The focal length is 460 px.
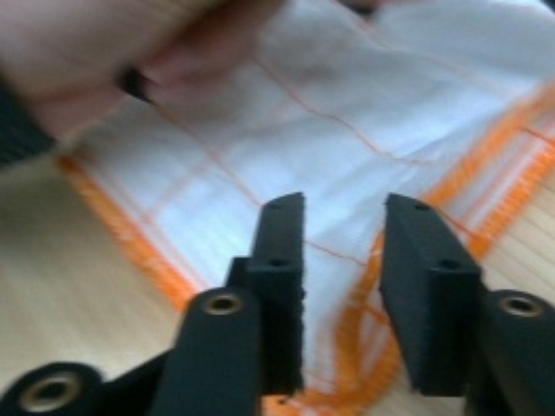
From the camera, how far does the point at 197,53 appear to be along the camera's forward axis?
13.8 centimetres

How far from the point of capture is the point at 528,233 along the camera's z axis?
153 millimetres

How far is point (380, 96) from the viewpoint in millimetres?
195

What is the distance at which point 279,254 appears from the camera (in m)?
0.080

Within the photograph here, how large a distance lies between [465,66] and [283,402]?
0.156 meters

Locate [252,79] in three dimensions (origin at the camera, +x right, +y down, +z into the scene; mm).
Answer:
(-11, -59, 212)

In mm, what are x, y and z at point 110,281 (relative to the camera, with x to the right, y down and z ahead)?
(-63, 28, 175)

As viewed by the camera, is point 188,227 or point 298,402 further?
point 188,227

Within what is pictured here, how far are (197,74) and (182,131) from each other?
64mm

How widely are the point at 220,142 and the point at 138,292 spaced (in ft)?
0.234

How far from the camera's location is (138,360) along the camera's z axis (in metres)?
0.156

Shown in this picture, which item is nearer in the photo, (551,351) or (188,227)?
(551,351)

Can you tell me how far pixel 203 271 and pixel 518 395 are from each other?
12.7cm

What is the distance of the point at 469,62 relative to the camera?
0.197 meters

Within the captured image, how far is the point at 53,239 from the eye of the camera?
7.54 inches

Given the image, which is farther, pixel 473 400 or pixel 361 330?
pixel 361 330

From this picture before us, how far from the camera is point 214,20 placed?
5.31 inches
